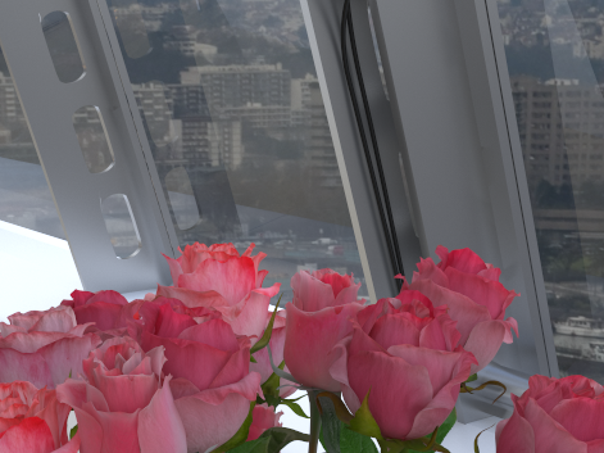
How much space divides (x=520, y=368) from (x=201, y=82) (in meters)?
1.24

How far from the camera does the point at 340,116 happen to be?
7.29ft

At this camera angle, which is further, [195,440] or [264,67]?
[264,67]

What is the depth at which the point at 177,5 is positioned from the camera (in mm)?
3123

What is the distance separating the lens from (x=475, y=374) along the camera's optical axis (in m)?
0.58

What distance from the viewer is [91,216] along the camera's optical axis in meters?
3.62

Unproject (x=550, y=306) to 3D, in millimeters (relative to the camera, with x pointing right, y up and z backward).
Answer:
(524, -168, -2395)

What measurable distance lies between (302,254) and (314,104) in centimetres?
49

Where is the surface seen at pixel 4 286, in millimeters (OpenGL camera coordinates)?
(-1073, -218, -4083)

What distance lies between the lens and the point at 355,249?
289 cm

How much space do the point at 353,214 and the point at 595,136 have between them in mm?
490

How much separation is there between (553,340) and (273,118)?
0.96m

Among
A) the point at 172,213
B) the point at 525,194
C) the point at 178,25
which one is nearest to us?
the point at 525,194

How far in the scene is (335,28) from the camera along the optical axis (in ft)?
7.18

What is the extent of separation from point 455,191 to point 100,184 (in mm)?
1620

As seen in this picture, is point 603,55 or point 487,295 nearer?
point 487,295

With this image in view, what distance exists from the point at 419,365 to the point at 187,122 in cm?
289

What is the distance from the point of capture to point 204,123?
3.25 metres

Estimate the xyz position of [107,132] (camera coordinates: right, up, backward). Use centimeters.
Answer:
(-62, 29, -362)

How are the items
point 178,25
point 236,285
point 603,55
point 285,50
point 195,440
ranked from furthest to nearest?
point 178,25 > point 285,50 > point 603,55 > point 236,285 > point 195,440

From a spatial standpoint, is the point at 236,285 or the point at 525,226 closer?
the point at 236,285

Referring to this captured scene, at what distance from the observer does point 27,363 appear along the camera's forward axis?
1.80 ft

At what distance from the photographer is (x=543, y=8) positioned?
2.11 metres
